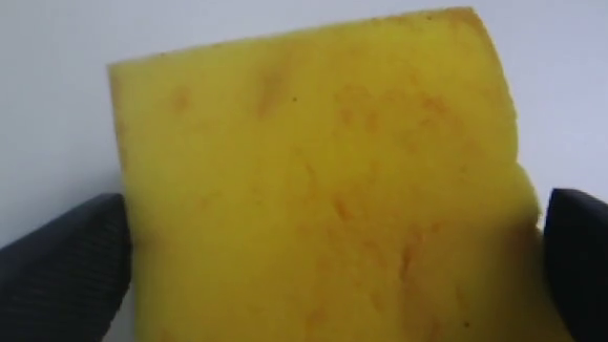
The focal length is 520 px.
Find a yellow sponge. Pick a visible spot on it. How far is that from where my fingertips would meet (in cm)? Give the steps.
Where the fingertips would meet: at (341, 248), depth ≈ 12.0 cm
Yellow sponge: at (327, 198), depth ≈ 12.0 cm
Ahead = object depth - fingertip depth = 12.0 - 12.0 = 0.0 cm
Right of the fingertips ≈ -0.3 cm
Down from the fingertips ≈ -1.1 cm
Straight-line distance = sqrt(ahead^2 + right^2 + down^2) = sqrt(0.0^2 + (-0.3)^2 + (-1.1)^2) = 1.1 cm
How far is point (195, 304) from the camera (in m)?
0.109
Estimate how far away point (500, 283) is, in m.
0.115
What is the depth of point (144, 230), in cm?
11.5
